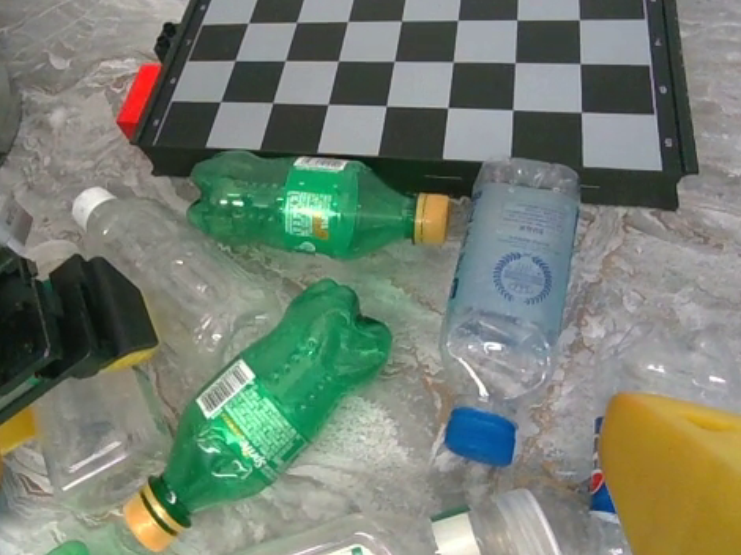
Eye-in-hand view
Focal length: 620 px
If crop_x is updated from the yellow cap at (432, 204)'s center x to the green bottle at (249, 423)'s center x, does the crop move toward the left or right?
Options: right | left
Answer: left
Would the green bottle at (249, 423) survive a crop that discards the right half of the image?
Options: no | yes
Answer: yes
